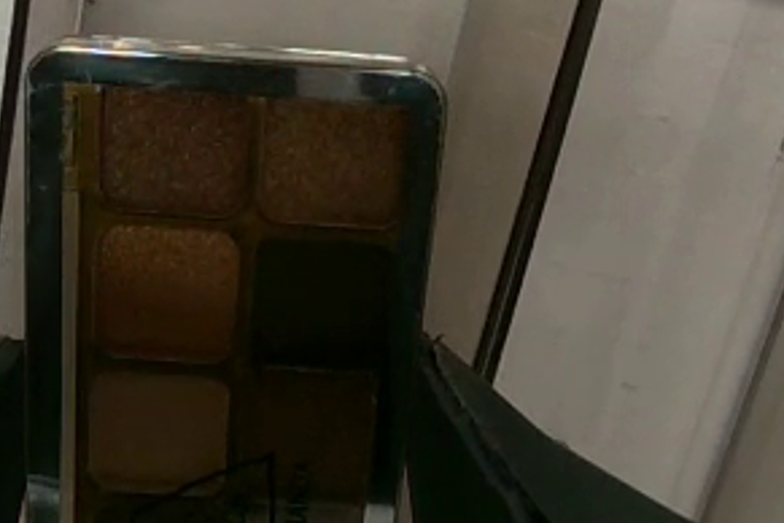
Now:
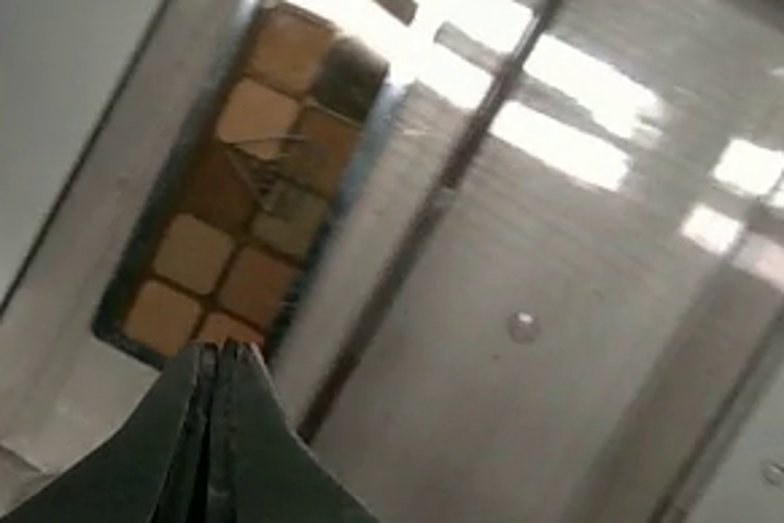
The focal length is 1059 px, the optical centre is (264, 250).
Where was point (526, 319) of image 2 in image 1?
hidden
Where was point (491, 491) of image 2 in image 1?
out of view
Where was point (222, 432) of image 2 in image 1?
on the gripper
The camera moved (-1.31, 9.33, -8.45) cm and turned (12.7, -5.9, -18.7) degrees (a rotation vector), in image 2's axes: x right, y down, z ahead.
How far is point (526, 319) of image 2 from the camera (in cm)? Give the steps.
Match in image 1: hidden, so can't triangulate
Depth by eye ≈ 29.4 cm
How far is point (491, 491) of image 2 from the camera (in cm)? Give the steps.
Match in image 1: out of view, so can't triangulate
Depth by eye ≈ 29.9 cm
